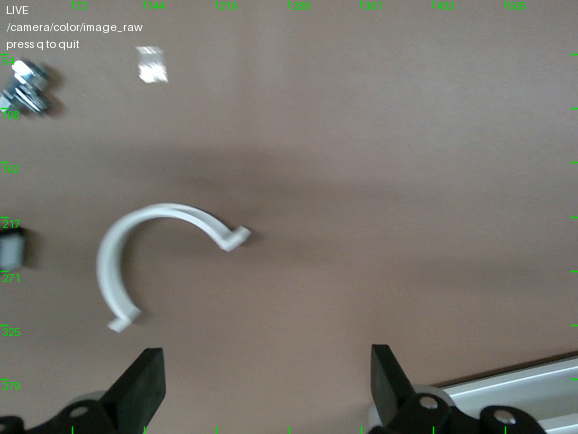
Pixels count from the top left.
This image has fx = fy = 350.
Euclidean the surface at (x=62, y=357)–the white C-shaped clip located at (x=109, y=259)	6.7 inches
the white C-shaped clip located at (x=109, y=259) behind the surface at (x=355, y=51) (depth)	2.3 inches
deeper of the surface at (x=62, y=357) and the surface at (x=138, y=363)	The surface at (x=62, y=357)
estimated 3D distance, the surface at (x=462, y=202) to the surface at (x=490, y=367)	8.1 inches
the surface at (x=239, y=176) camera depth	14.5 inches
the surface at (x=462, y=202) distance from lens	14.2 inches
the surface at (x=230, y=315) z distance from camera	16.2 inches
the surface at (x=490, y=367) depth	16.1 inches
